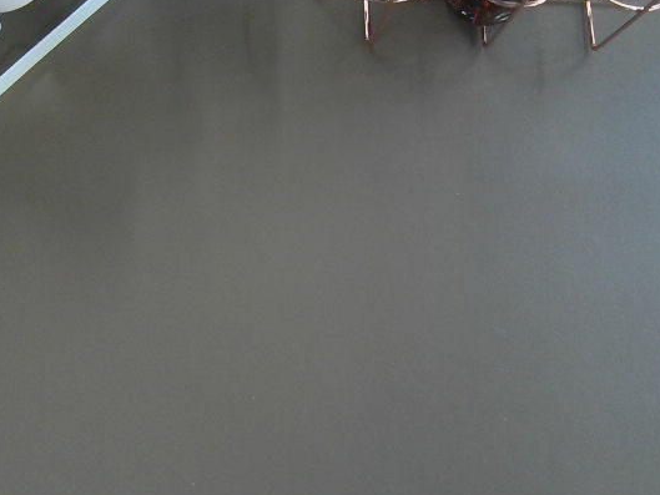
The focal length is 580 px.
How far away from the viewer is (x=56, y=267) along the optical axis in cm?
37.4

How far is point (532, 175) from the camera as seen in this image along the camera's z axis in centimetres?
43.3

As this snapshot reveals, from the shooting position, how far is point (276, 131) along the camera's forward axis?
1.343 ft

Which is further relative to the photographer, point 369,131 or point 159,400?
point 369,131

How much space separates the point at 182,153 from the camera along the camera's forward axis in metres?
0.397

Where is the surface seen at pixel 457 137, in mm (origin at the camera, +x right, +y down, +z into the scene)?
(93, -80, 429)

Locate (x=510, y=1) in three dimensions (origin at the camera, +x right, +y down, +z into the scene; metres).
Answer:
(0.123, -0.168, 0.401)

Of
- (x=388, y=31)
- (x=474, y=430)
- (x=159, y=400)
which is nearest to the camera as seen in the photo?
(x=159, y=400)

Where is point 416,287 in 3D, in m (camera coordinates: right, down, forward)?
(0.060, 0.028, 0.408)

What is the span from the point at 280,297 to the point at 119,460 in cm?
14.6

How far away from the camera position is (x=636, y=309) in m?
0.430

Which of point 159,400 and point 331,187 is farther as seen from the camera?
point 331,187

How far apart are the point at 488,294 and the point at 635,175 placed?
151mm

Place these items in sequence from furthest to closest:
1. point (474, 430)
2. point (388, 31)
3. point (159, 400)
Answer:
point (388, 31) → point (474, 430) → point (159, 400)

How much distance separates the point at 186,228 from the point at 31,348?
124mm

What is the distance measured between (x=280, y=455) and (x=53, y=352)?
0.161 meters

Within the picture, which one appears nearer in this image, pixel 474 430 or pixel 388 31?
pixel 474 430

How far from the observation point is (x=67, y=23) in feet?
1.282

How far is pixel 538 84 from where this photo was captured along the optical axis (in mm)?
445

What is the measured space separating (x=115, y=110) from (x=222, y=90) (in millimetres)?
74

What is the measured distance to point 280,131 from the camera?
0.410 metres

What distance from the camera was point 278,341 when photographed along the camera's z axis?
1.276ft

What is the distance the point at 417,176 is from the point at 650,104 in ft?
0.651
